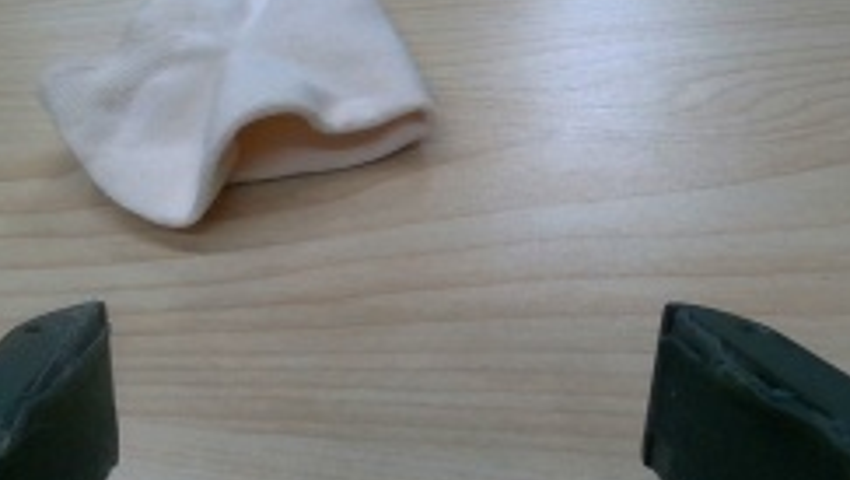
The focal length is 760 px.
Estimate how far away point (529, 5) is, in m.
0.223
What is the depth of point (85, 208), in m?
0.196
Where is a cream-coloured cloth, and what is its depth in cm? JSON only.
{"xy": [257, 85], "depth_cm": 17.9}
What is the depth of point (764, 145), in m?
0.169
